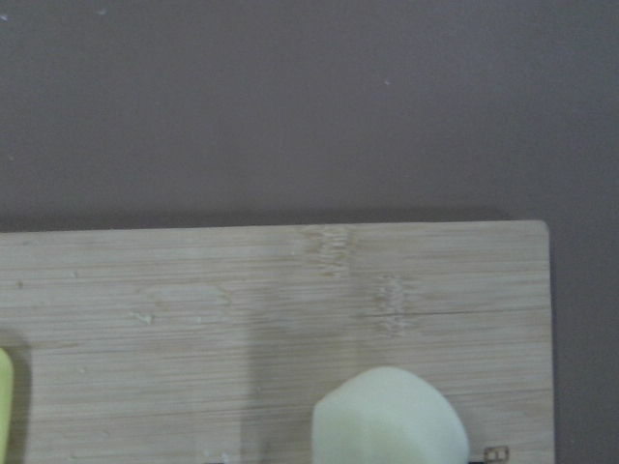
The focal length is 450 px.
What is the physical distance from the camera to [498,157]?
0.613ft

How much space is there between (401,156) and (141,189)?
0.343ft

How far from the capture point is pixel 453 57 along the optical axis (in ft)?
0.610

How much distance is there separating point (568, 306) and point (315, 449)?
0.119m

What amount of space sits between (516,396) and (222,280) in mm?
122

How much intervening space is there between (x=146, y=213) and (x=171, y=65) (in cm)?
5.8

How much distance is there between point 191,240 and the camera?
0.161 metres

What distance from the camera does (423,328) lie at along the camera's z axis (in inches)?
6.65

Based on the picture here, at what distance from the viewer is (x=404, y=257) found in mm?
170

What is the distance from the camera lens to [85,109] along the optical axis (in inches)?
6.81

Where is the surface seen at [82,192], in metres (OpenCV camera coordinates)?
(-0.088, -0.016, 0.174)

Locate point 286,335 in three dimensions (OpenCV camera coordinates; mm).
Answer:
(-8, 37, 163)

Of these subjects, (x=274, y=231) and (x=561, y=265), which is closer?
(x=274, y=231)

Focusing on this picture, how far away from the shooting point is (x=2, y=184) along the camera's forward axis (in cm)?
17.0

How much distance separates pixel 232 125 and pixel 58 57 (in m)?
0.071

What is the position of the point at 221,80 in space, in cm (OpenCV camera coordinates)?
(-3.5, -6.0, 17.6)

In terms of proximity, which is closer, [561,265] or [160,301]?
[160,301]

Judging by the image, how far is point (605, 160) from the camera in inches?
7.52

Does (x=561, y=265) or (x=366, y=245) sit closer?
(x=366, y=245)

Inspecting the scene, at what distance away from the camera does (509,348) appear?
0.175m

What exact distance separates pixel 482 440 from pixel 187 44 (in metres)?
0.191
